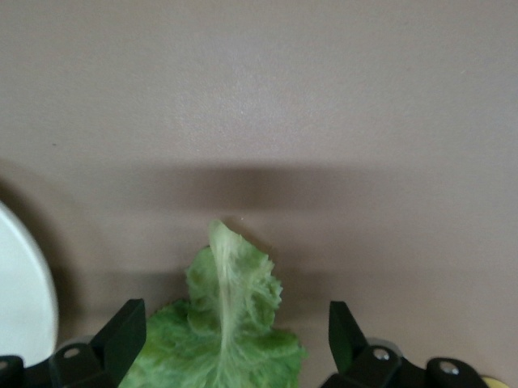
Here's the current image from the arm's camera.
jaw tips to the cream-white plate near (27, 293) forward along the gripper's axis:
39 millimeters
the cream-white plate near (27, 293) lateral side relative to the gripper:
left
